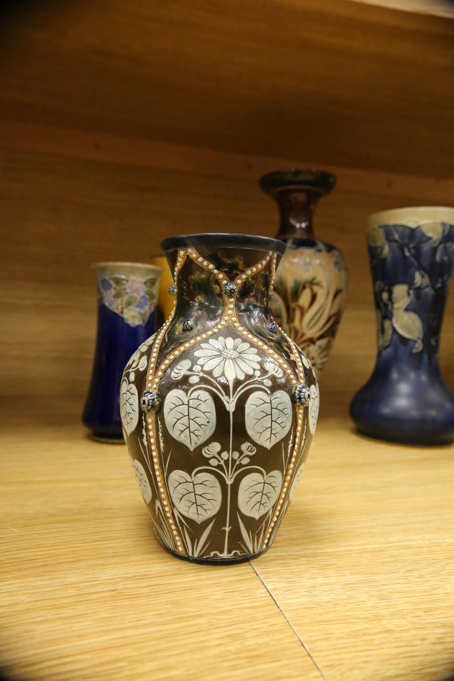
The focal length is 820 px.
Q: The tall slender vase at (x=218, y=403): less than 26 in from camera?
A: Yes.
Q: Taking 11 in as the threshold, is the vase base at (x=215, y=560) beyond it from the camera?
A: Yes.
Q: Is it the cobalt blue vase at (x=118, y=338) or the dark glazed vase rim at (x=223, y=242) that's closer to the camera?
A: The dark glazed vase rim.
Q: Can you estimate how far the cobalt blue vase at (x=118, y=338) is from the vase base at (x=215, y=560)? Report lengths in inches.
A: 10.9 in.
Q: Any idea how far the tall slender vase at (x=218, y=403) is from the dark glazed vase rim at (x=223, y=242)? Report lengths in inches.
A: 3.7 in.
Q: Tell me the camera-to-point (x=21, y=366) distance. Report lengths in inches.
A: 32.0 in.
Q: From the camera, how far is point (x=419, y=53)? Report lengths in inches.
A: 24.6 in.
